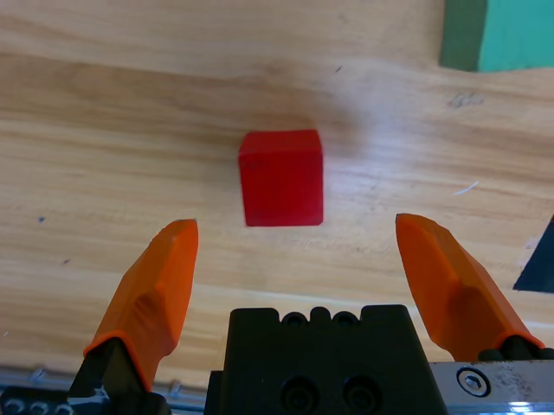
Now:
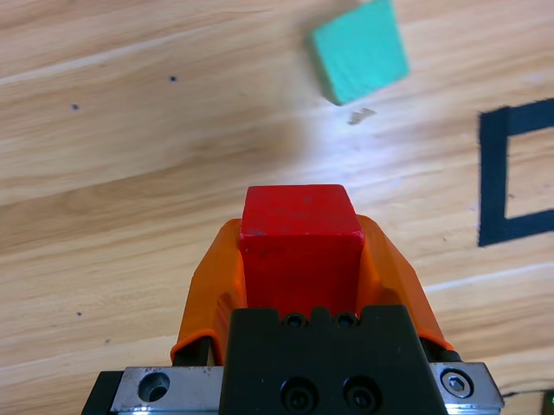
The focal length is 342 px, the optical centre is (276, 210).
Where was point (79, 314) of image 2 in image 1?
[41, 219]
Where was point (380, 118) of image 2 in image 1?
[485, 111]
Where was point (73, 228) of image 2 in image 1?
[69, 112]
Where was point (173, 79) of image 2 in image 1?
out of view
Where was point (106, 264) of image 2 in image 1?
[96, 170]
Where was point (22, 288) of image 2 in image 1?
out of view
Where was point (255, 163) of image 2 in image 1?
[323, 112]
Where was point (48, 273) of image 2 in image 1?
[19, 158]
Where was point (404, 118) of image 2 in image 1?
[511, 120]
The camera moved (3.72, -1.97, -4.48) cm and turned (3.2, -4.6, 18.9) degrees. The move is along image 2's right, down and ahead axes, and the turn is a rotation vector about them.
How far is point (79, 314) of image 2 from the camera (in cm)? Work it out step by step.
In image 1: (41, 219)
Lens distortion: small
Without the rotation = (41, 219) rotated by (-3.2, 4.6, -18.9) degrees = (95, 305)
Shift in x = 95 - 79 = 16 px
Pixels from centre = 95 - 276 = -181 px
Depth = (focal length * move right - pixels from centre * move ahead) / shift = (342 * 3.72 - (-181) * (-4.48)) / 16 = (1272.24 - 810.88) / 16 = 461.36 / 16 = 28.8 cm
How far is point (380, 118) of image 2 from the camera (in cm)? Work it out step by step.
In image 1: (485, 111)
Lens distortion: small
Without the rotation = (485, 111) rotated by (-3.2, 4.6, -18.9) degrees = (477, 58)
Shift in x = 477 - 380 = 97 px
Pixels from centre = 477 - 276 = 201 px
Depth = (focal length * move right - pixels from centre * move ahead) / shift = (342 * 3.72 - 201 * (-4.48)) / 97 = (1272.24 - (-900.48)) / 97 = 2172.72 / 97 = 22.4 cm
